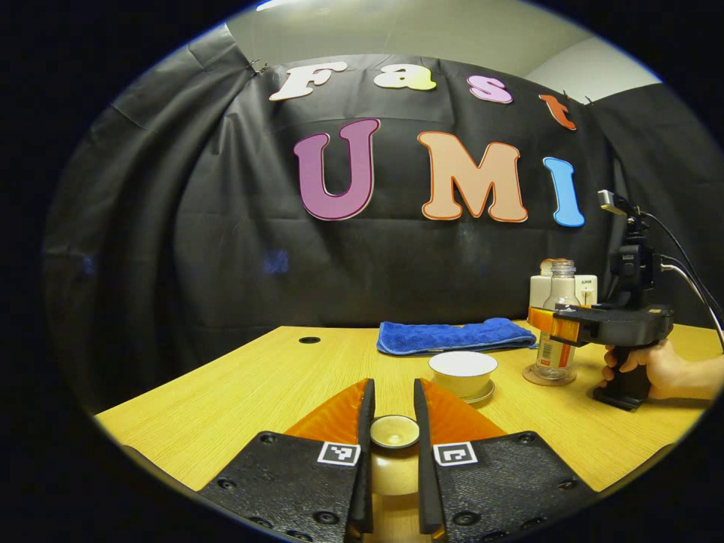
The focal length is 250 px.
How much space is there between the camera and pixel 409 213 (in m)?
0.612

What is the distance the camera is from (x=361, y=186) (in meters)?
0.554

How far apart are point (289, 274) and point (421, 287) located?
0.371 metres

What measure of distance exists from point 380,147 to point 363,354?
0.608m

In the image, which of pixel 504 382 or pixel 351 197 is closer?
pixel 504 382

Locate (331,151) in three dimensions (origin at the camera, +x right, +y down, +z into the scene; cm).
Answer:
(-9.4, -37.0, 58.5)

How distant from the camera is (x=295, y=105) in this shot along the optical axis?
635 millimetres

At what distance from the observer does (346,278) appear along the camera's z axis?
0.654 m

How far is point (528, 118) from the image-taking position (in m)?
0.556

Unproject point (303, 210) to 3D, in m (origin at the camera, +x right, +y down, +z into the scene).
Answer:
(-0.170, -0.195, 0.657)

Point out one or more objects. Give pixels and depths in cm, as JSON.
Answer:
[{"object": "saucer", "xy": [480, 396], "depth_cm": 22.6}, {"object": "open teacup", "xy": [462, 372], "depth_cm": 22.9}]

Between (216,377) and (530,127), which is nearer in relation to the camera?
(216,377)

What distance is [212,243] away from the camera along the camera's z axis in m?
0.606

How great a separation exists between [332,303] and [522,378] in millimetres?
515

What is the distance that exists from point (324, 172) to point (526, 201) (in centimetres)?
59.6

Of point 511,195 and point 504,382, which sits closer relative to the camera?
point 504,382

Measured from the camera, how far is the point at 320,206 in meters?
0.636

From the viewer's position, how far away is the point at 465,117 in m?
0.577
